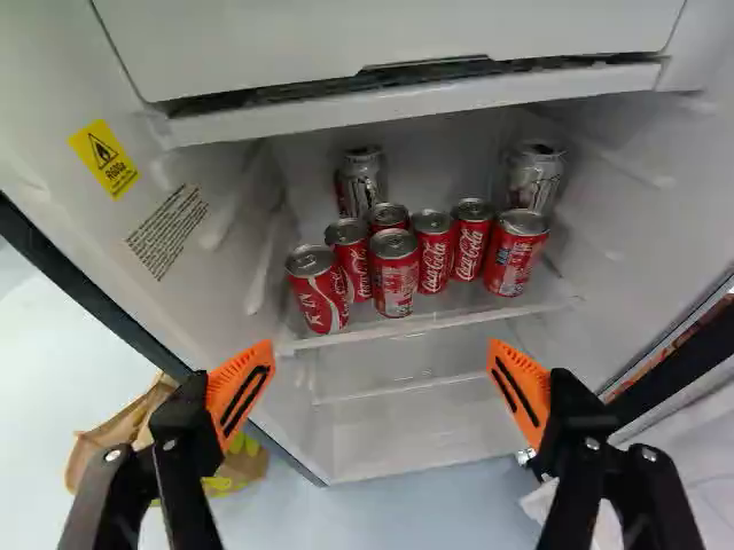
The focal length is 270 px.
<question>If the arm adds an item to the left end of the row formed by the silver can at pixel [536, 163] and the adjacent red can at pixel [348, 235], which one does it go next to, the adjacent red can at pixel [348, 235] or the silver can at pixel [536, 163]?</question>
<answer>The adjacent red can.</answer>
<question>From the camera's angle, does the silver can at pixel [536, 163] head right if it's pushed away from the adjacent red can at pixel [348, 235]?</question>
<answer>Yes.</answer>
